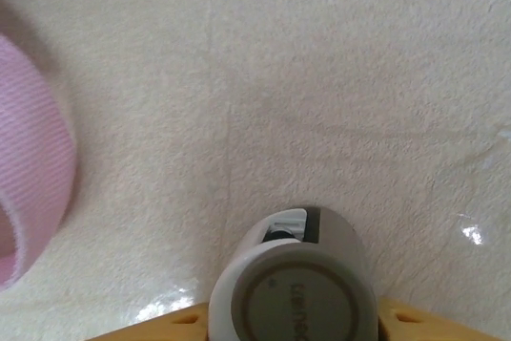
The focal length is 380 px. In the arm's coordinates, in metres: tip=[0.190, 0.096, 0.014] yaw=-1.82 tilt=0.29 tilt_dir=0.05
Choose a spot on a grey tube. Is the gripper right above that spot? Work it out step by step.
Grey tube: at (296, 274)
Where the gripper would land: (297, 317)
Gap right in the image: about 0.002 m
Gap up in the image: about 0.022 m
Image right, in the arm's axes = (cos(yaw), sin(yaw)) = (cos(-1.82), sin(-1.82)) = (-0.247, -0.969)
Image up, in the arm's axes = (-sin(yaw), cos(yaw)) = (0.969, -0.247)
Move = gap right * image right + gap up * image up = 0.002 * (-0.247, -0.969) + 0.022 * (0.969, -0.247) = (0.021, -0.007) m
Target = tip + move = (0.190, 0.096) + (0.021, -0.007) = (0.211, 0.089) m
Distance to move = sqrt(0.021^2 + (-0.007)^2) = 0.022 m
Lined up (within 0.02 m)? 0.022 >= 0.02, so no
